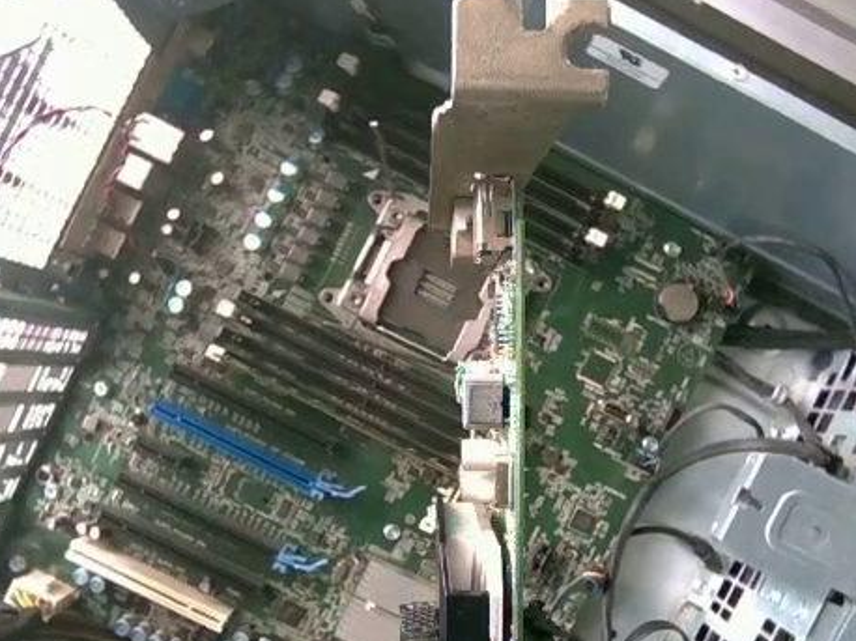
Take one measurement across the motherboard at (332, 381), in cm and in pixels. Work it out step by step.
Real size ≈ 29.6 cm
Opposite edges: (96, 270), (627, 521)
Size in pixels = √((627 - 96)² + (521 - 270)²) = 587 px
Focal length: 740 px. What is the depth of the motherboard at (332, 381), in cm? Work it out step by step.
Depth = focal length × real size / size in pixels = 740 × 29.6 / 587 = 37.3 cm
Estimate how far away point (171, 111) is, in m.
0.360
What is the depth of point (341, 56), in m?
0.355
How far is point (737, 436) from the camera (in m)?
0.394
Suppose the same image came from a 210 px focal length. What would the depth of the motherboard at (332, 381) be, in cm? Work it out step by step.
Depth = focal length × real size / size in pixels = 210 × 29.6 / 587 = 10.6 cm
